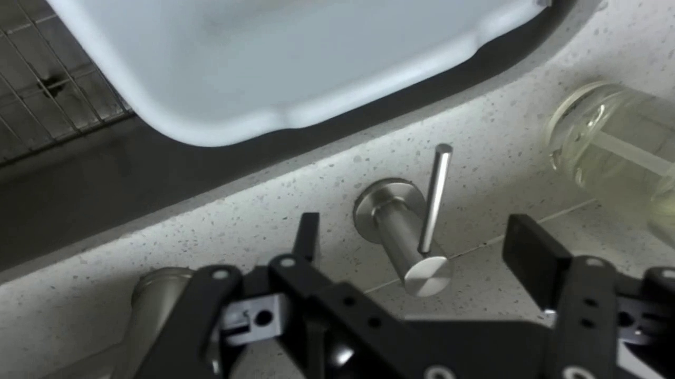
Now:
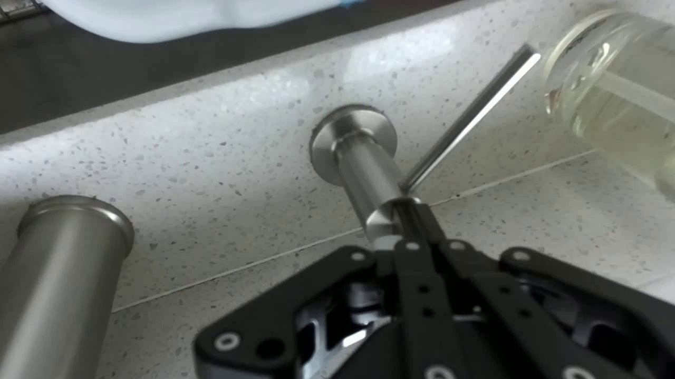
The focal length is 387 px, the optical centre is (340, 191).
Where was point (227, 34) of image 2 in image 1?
[283, 131]
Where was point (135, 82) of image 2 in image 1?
[216, 176]
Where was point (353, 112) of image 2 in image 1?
[387, 185]
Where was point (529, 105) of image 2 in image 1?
[538, 163]
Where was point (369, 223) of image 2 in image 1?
[407, 278]
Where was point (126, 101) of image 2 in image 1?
[213, 193]
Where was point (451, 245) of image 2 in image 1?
on the gripper
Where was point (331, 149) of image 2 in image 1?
[371, 214]
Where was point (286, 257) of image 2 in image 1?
hidden
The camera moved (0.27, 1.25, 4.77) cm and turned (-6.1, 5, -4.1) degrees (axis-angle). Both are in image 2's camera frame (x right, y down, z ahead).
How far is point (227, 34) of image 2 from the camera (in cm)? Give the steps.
Match in image 1: (283, 131)
Lens distortion: small
Corrected for the turn = (283, 131) rotated by (6.1, -5, 4.1) degrees = (252, 81)
Disparity in y = 81 − 34 = 47 px
Pixels from centre = 81 − 191 = -110 px
Depth = (focal length × move down − pixels from centre × move ahead) / disparity = (387 × 1.25 − (-110) × 4.77) / 47 = (483.75 − (-524.7)) / 47 = 1008.45 / 47 = 21.5 cm
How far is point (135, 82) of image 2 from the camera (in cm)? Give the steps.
Match in image 1: (216, 176)
Lens distortion: small
Corrected for the turn = (216, 176) rotated by (6.1, -5, 4.1) degrees = (179, 123)
Disparity in x = 179 − 135 = 44 px
Pixels from centre = 179 − 340 = -161 px
Depth = (focal length × move right − pixels from centre × move ahead) / disparity = (387 × 0.27 − (-161) × 4.77) / 44 = (104.49 − (-767.97)) / 44 = 872.46 / 44 = 19.8 cm
